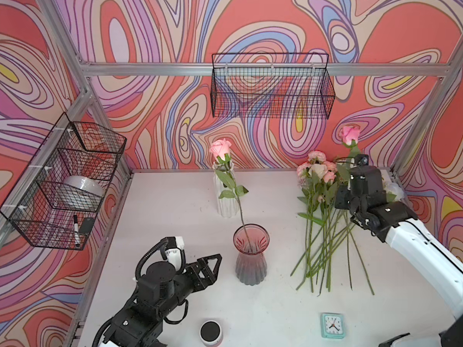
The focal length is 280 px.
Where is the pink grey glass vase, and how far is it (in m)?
(251, 241), 0.820 m
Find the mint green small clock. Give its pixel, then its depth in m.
(332, 324), 0.809 m
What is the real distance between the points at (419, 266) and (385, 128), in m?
0.787
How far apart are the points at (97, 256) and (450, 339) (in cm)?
103.9
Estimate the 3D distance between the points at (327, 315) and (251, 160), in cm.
70.6
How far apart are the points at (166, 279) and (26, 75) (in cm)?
64.2
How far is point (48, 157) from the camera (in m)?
0.733
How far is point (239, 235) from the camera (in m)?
0.788
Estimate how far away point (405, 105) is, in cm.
106.2
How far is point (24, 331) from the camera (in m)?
0.687
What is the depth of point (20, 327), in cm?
67.8
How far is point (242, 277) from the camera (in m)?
0.875
